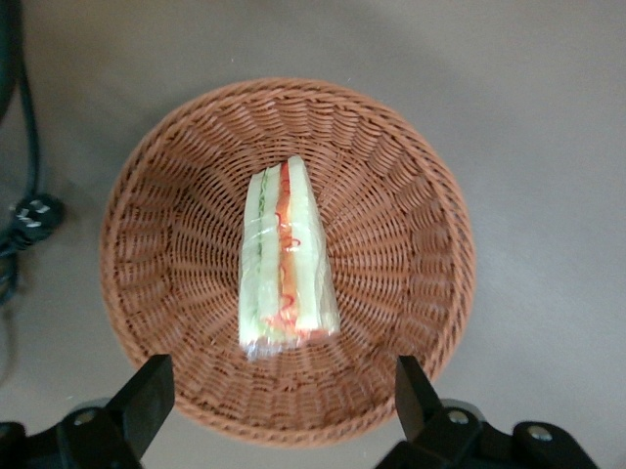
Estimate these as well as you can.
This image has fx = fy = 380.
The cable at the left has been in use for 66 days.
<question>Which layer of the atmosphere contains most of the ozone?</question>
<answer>The stratosphere</answer>
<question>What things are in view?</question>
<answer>A wrapped sandwich in a round woven basket, a black cable with a connector, and two black gripper fingers on a grey surface.</answer>
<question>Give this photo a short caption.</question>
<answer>Wrapped sandwich in a wicker basket</answer>
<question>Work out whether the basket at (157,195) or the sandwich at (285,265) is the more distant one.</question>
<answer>the basket</answer>
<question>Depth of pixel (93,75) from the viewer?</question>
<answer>333 mm</answer>
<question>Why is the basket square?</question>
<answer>The basket isn't square; it's round.</answer>
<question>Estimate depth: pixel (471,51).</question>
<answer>313 mm</answer>
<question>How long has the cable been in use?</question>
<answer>The cable has been in use for 66 days.</answer>
